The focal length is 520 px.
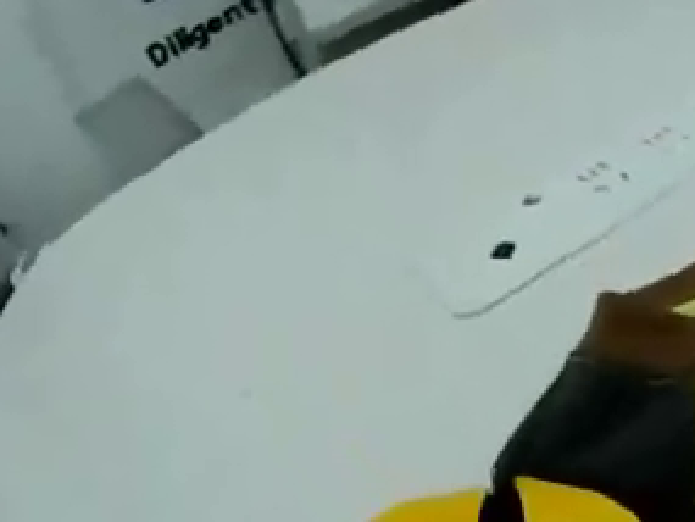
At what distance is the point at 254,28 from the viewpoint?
2.142 m

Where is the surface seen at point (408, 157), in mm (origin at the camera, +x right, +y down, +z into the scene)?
(37, -65, 318)

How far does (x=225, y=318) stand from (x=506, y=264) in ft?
0.483

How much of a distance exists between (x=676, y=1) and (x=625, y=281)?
1.307ft

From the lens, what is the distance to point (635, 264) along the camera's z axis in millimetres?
159

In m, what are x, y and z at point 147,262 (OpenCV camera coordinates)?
(-0.164, 0.001, 0.399)

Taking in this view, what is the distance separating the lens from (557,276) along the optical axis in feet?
0.574

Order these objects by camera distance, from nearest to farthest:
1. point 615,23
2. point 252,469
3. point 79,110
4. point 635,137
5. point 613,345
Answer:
point 613,345, point 252,469, point 635,137, point 615,23, point 79,110

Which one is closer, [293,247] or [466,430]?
[466,430]

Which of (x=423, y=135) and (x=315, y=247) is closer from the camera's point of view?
(x=315, y=247)

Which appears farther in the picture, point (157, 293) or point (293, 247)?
point (157, 293)

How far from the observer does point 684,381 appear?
10.5 cm

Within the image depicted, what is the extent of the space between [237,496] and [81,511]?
0.328ft

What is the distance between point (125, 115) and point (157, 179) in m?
1.112

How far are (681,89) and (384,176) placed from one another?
7.32 inches

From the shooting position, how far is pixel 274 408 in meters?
0.193

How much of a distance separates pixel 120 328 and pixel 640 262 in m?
0.309

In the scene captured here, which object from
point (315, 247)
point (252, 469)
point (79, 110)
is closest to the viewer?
point (252, 469)

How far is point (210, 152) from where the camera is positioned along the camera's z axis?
0.605 metres

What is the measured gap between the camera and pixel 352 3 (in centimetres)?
166.6

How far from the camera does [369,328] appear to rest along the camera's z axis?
0.203 metres

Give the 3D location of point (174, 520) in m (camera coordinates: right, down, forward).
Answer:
(-0.070, 0.094, 0.169)

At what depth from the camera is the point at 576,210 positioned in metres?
0.198
